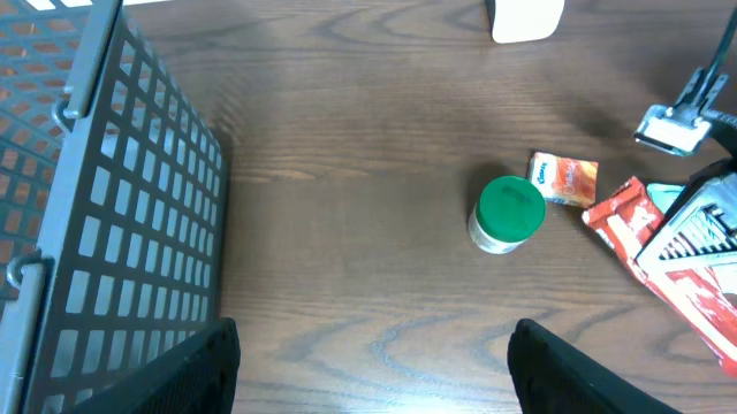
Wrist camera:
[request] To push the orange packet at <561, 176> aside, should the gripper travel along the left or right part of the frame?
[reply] Right.
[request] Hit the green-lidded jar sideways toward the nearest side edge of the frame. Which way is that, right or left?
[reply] Right.
